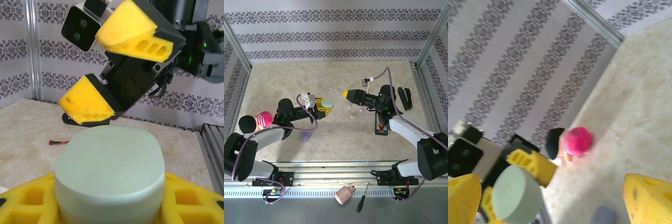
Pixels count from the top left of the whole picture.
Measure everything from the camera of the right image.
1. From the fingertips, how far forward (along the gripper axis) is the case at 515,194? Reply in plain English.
Moving straight along its axis, the tool tip reaches the level of the case at 515,194 after 3.5 centimeters.
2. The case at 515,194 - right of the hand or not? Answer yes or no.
No.
